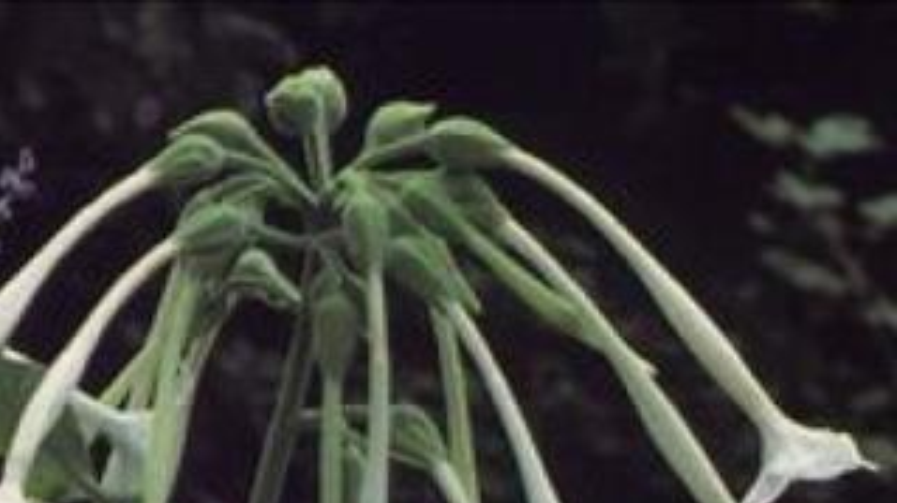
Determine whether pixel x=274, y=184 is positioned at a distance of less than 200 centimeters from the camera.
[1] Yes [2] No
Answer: 1
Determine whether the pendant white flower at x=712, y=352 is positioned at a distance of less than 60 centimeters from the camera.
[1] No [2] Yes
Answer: 1
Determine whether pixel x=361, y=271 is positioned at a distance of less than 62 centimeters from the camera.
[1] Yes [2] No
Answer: 2
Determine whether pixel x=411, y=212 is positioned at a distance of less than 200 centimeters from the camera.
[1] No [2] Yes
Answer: 2
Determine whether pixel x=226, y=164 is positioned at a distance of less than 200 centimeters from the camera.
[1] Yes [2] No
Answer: 1
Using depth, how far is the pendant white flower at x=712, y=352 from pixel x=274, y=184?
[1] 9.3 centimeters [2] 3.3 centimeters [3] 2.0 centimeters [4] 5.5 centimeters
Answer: 1
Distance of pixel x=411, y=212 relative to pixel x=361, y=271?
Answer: 1.6 centimeters.
